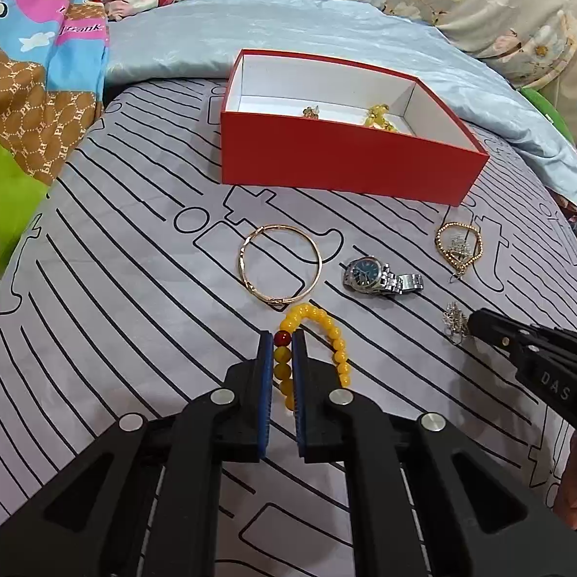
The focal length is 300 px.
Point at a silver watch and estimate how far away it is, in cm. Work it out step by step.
Position in the image: (371, 277)
Endpoints: (380, 295), (386, 264)
Span in pixels = sqrt((386 - 380)**2 + (295 - 264)**2) = 32 px
Actual span ~ 2.0 cm
Distance from the camera = focal length * actual span / span in pixels = 300 * 2.0 / 32 = 18.8 cm
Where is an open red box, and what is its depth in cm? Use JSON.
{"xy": [344, 159], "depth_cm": 21.4}
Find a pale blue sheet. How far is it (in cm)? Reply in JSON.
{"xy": [281, 18], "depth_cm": 54.7}
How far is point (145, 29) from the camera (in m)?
0.426
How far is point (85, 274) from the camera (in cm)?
17.0
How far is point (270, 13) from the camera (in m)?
0.574
